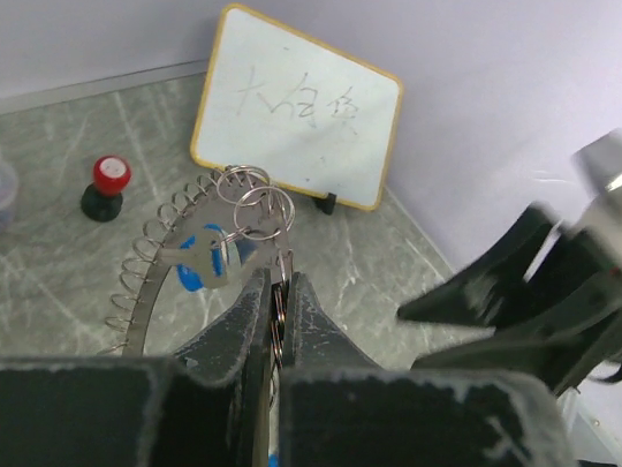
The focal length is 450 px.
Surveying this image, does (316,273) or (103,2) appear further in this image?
(316,273)

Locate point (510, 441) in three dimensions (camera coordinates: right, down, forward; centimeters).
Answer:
(1.4, 1.4, 3.1)

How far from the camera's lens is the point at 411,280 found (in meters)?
0.71

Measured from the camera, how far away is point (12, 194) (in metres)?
0.41

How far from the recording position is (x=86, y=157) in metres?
0.51

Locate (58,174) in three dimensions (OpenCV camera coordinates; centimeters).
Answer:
(-27.7, -6.4, 48.5)

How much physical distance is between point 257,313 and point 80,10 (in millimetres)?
519

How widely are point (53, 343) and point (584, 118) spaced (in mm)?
697

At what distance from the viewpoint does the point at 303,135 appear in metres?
0.63

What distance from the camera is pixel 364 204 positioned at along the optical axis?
0.69m

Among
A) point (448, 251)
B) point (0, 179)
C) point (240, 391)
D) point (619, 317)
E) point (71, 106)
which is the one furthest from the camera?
point (448, 251)

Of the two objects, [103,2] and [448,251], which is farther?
[448,251]

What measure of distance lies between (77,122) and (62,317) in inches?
9.52

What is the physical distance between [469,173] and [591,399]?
1.460 feet

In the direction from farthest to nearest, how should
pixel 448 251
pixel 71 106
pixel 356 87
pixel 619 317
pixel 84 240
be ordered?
pixel 448 251, pixel 356 87, pixel 71 106, pixel 84 240, pixel 619 317

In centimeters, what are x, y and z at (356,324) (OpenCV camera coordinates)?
(6.1, 12.1, 60.5)

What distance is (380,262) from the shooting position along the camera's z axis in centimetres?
69.0

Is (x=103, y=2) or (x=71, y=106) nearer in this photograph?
(x=103, y=2)

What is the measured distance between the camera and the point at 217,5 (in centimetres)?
62.6

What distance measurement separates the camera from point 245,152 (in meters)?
0.59

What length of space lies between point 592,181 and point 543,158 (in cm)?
46.0

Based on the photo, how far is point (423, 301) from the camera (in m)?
0.32

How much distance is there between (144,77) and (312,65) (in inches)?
9.25
